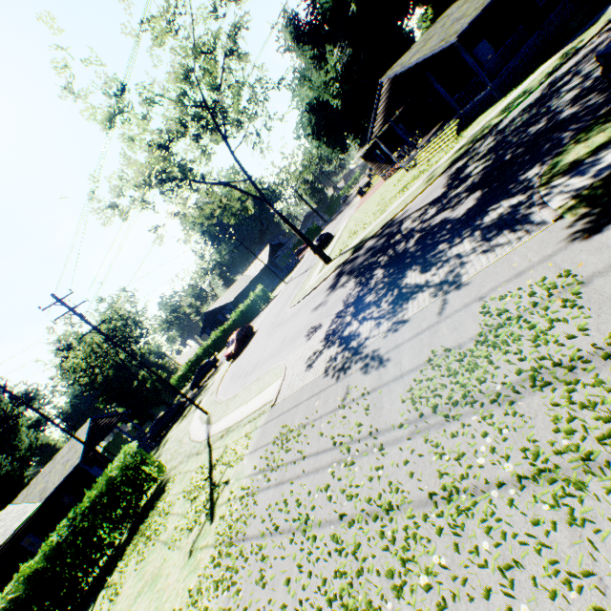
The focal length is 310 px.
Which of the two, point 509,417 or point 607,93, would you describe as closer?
point 509,417

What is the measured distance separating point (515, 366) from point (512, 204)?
215 inches

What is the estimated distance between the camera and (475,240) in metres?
8.11

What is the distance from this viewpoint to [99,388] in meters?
55.4

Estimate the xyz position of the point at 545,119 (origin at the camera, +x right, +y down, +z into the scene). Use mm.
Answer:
(8252, -6382, 10500)

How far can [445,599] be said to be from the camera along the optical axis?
3160 millimetres

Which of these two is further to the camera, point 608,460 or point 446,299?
point 446,299

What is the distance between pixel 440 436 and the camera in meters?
4.64

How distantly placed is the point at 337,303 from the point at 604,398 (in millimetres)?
11700

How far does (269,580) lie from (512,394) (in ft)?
16.7

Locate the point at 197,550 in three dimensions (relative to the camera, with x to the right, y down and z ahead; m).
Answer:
(-2.90, 6.56, 8.18)

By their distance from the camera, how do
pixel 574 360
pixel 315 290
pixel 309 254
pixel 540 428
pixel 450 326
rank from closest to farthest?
pixel 540 428 → pixel 574 360 → pixel 450 326 → pixel 315 290 → pixel 309 254

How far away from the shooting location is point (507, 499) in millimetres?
3289

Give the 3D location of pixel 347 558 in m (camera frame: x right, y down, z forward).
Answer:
(0.61, 3.65, 4.39)

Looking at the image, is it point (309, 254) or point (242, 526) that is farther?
point (309, 254)

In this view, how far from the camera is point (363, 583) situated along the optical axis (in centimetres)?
392

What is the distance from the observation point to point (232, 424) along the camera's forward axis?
45.6ft

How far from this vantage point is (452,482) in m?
3.95

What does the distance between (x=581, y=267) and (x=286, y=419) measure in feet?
26.6

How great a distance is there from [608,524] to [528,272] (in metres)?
4.26

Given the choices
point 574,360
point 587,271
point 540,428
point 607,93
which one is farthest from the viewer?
point 607,93

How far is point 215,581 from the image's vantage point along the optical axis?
255 inches

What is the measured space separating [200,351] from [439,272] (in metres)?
54.2
